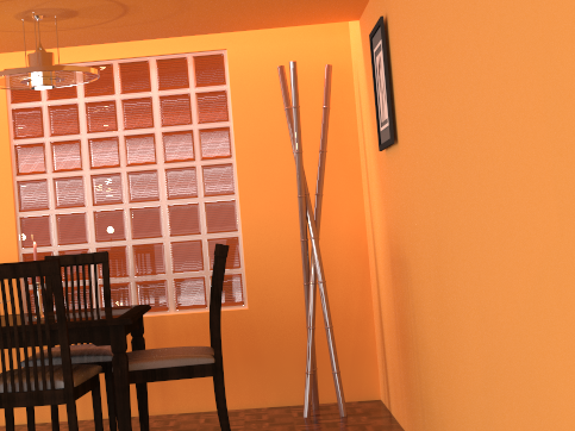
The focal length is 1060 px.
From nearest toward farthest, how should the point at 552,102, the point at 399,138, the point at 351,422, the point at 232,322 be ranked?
1. the point at 552,102
2. the point at 399,138
3. the point at 351,422
4. the point at 232,322

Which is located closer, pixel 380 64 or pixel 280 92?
pixel 380 64

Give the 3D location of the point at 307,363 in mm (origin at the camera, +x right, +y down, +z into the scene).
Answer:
(87, 657, 4727)

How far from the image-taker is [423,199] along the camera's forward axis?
3356 millimetres

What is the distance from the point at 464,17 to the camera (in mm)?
2539

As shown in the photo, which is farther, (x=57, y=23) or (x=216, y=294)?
(x=57, y=23)

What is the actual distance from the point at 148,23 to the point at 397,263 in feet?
4.54

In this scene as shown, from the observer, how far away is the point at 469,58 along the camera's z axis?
2526mm

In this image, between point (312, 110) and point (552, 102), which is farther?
point (312, 110)

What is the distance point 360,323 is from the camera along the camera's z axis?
5.04 m

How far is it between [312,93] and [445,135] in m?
2.20

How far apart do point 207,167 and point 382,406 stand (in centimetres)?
137

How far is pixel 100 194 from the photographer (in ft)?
16.5

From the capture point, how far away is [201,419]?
481 centimetres

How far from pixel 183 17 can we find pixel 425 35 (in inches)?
55.8

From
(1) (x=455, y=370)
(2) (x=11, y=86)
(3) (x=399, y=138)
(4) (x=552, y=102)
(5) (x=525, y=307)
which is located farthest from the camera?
(2) (x=11, y=86)

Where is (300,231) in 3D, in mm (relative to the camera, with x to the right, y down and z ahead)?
(56, 72, 4761)

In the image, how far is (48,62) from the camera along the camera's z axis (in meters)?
3.88

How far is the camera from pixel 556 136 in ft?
6.22

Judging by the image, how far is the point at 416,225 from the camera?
3543 millimetres

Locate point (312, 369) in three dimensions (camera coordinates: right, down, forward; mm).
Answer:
(108, 683, 4727)

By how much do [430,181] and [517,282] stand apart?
97 cm

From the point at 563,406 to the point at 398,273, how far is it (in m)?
2.08
